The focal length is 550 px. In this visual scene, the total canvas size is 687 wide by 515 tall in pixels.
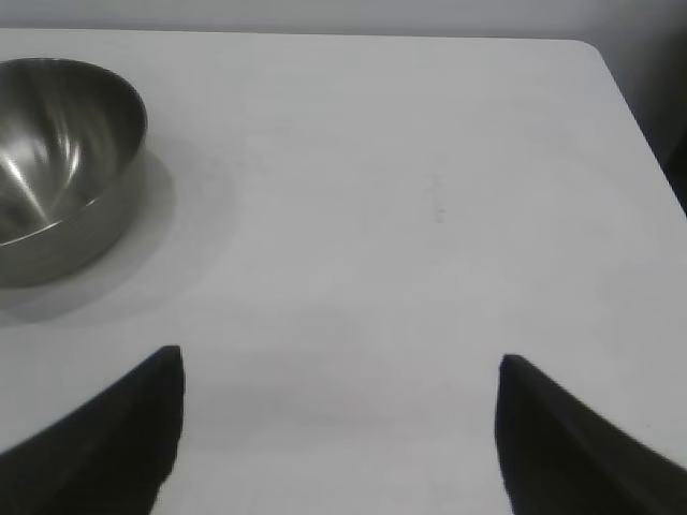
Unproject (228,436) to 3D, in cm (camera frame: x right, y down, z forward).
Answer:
(-7.6, 12.2, 35.3)

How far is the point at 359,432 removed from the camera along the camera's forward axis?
35.5 centimetres

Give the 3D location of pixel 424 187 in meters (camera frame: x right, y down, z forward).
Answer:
(0.072, -0.054, 0.510)

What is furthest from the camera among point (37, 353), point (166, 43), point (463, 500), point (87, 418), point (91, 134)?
point (166, 43)

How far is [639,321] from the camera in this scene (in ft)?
1.359

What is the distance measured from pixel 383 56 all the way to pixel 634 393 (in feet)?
1.516

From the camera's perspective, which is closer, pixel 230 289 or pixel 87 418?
pixel 87 418

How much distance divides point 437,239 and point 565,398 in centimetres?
36.9

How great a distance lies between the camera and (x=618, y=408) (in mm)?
369

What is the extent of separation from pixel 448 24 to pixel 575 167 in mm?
289

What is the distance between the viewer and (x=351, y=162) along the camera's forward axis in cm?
53.3

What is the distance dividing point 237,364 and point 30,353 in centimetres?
14.6

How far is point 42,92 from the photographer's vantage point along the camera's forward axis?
0.483m

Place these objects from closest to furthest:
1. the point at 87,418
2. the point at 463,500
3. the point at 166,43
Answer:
the point at 87,418 → the point at 463,500 → the point at 166,43

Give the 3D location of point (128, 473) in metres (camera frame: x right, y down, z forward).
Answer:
(-0.037, 0.038, 0.093)

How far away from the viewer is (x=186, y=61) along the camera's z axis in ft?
2.135

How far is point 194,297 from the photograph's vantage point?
0.424 metres

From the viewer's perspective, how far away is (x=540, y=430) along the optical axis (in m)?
0.100

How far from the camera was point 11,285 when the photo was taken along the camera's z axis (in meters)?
0.406

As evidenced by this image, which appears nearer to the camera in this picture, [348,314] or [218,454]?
[218,454]

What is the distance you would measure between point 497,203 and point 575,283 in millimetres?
101

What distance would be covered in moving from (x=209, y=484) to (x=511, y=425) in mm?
272

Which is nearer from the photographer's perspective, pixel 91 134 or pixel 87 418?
pixel 87 418
